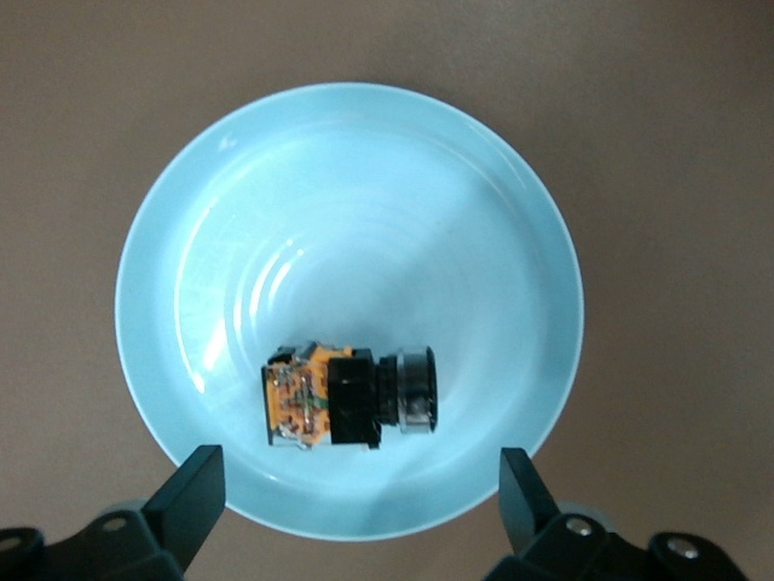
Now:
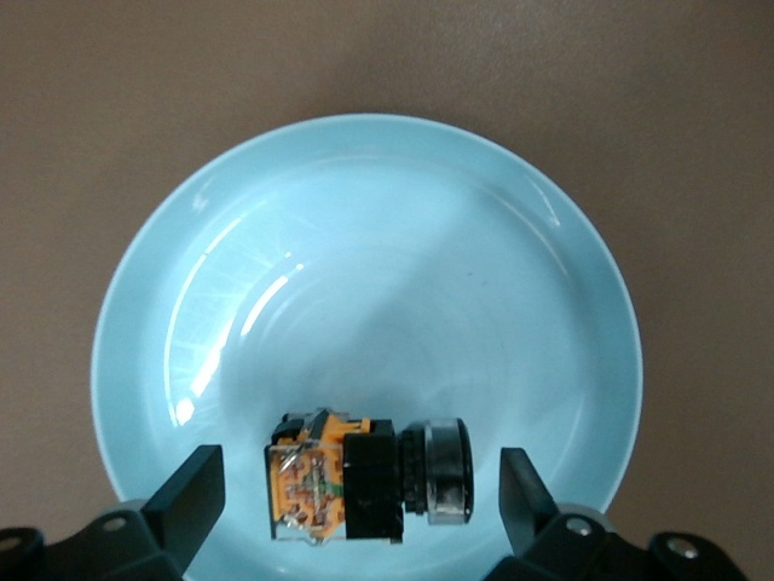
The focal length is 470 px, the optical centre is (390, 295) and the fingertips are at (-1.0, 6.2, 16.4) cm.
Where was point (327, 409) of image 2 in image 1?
[315, 342]
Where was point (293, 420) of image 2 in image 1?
[286, 349]
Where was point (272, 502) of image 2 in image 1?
[269, 413]
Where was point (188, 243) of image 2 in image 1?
[194, 198]
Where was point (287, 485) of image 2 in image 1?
[281, 399]
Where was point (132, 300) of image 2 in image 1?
[146, 250]
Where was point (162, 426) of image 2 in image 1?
[175, 359]
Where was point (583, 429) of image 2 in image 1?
[536, 358]
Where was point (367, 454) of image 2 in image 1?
[348, 373]
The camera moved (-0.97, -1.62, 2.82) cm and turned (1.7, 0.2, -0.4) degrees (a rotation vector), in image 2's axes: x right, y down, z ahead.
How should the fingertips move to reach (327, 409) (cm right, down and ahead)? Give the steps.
Same point in image 1: (315, 342)
Lens distortion: small
Corrected for the turn = (315, 342) rotated by (-1.7, -0.2, 0.4) degrees = (313, 356)
Shift in y = 356 − 409 = -53 px
Pixels from centre = 356 − 295 = 61 px
Depth = (focal length × move down − pixels from centre × move ahead) / shift = (470 × (-1.62) − 61 × 2.82) / (-53) = (-761.4 − 172.02) / (-53) = -933.42 / (-53) = 17.6 cm
Right of the camera = (x − centre x) × depth / focal length = (327 − 390) × 17.6 / 470 = -2.4 cm
Down from the camera = (y − centre y) × depth / focal length = (409 − 295) × 17.6 / 470 = 4.3 cm
Offset = (right, down, depth) − fingertips = (-2.4, 4.3, 17.6) − (-1.0, 6.2, 16.4) = (-1.4, -1.9, 1.2) cm
Between the fingers? no
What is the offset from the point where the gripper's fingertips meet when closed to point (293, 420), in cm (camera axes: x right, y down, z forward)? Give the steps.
Same point in image 1: (286, 349)
Lens distortion: small
Corrected for the turn = (286, 349) rotated by (-1.7, -0.2, 0.4) degrees = (283, 362)
Shift in y = 362 − 420 = -58 px
Pixels from centre = 362 − 295 = 67 px
Depth = (focal length × move down − pixels from centre × move ahead) / shift = (470 × (-1.62) − 67 × 2.82) / (-58) = (-761.4 − 188.94) / (-58) = -950.34 / (-58) = 16.4 cm
Right of the camera = (x − centre x) × depth / focal length = (293 − 390) × 16.4 / 470 = -3.4 cm
Down from the camera = (y − centre y) × depth / focal length = (420 − 295) × 16.4 / 470 = 4.4 cm
Offset = (right, down, depth) − fingertips = (-3.4, 4.4, 16.4) − (-1.0, 6.2, 16.4) = (-2.4, -1.8, 0.0) cm
Between the fingers? no
